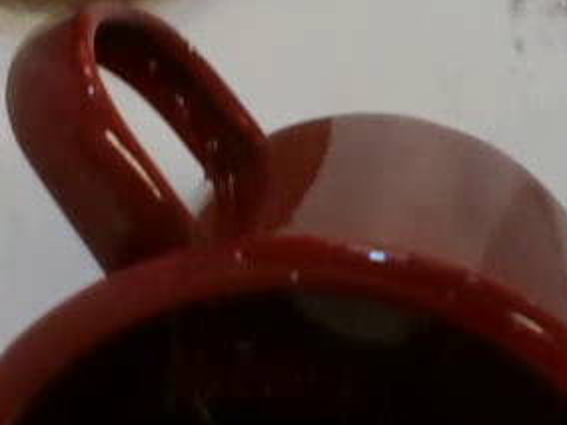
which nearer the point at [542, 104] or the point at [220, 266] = the point at [220, 266]
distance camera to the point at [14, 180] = 0.389 meters
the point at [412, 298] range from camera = 0.121 meters
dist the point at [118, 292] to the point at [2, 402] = 0.019 meters
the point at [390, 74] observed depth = 0.380 meters
